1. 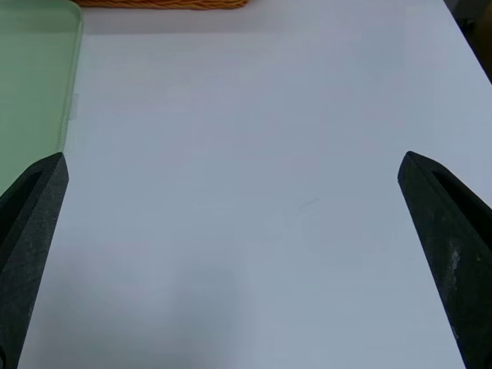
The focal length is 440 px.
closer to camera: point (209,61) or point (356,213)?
point (356,213)
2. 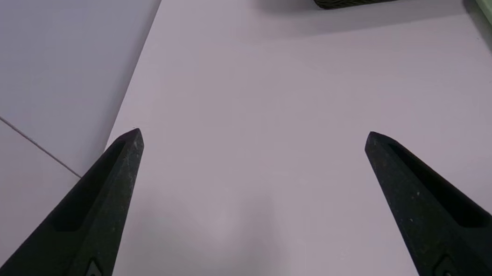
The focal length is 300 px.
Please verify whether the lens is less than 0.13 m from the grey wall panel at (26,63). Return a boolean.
false
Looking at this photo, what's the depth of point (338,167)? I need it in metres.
0.277 m
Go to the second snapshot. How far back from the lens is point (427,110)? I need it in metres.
0.293 m
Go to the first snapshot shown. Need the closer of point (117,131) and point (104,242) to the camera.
point (104,242)
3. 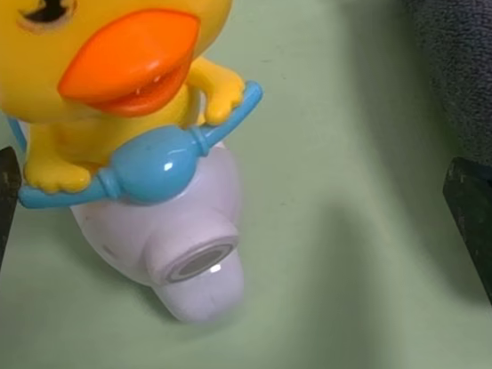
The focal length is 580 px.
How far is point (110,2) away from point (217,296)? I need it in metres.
0.085 m
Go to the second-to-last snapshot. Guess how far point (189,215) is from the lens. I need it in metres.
0.279 m
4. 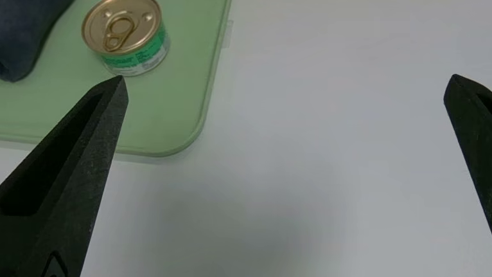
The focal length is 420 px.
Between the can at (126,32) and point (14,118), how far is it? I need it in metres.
0.119 m
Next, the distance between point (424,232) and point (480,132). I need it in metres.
0.197 m
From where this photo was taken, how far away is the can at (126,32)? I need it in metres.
0.323 m
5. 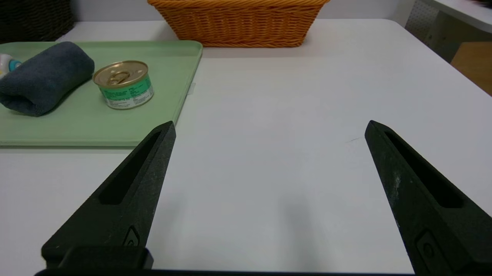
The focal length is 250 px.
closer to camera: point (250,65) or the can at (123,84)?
the can at (123,84)
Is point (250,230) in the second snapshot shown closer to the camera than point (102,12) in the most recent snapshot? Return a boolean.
true
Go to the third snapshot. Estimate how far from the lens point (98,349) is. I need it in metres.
0.153 m
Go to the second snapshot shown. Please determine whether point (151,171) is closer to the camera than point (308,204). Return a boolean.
false
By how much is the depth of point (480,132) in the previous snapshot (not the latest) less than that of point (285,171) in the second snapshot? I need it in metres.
0.187 m
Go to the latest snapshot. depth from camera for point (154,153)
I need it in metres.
0.093 m
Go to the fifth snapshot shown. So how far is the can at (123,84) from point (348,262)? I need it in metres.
0.286 m
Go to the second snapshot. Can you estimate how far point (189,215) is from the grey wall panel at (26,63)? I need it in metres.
0.208 m
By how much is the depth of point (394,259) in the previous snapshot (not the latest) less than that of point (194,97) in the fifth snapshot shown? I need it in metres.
0.062 m
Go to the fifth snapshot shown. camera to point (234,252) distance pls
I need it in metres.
0.181 m
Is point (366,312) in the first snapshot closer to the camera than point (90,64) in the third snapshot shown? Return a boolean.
false
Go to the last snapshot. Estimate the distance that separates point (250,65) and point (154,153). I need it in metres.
0.331 m
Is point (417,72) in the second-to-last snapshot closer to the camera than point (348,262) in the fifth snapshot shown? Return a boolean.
false
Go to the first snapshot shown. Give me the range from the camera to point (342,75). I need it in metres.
0.434 m
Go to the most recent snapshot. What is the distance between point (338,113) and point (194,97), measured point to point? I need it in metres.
0.185 m
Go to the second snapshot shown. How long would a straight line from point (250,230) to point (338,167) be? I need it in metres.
0.098 m
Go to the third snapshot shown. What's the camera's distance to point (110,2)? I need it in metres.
0.077 m
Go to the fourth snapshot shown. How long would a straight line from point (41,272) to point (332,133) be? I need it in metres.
0.262 m
